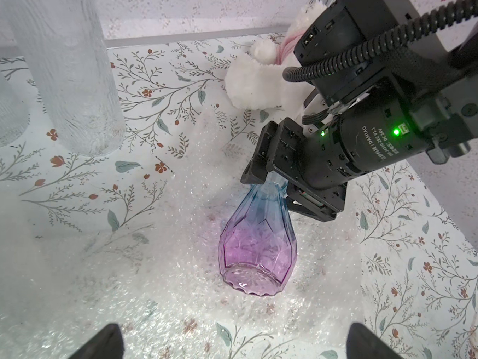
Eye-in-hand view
lateral delta fingertips to the bubble wrap sheet @ x=62, y=243
Use centimeters. Tell me briefly.
Looks like 19.7cm to the left.
How far forward along the approach axis does the bubble wrap sheet @ x=62, y=243 sit relative to the gripper's fingertips? Use centimeters. Answer in a sentence.
I'd say 15.6cm.
